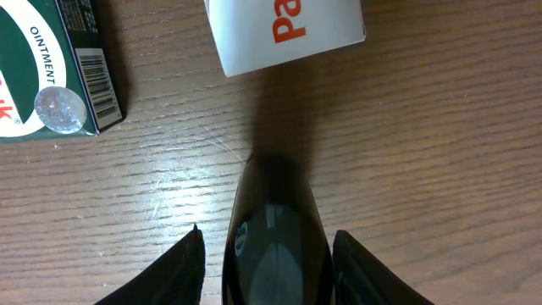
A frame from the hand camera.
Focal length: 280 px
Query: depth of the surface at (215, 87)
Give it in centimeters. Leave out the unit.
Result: 12.4
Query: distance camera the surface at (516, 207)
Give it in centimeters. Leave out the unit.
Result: 14.6
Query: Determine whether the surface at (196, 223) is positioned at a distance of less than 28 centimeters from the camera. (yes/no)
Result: Yes
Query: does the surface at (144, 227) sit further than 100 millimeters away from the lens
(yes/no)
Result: Yes
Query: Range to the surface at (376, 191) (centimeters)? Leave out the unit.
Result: 14.2
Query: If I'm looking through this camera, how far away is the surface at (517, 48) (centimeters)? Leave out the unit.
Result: 11.9
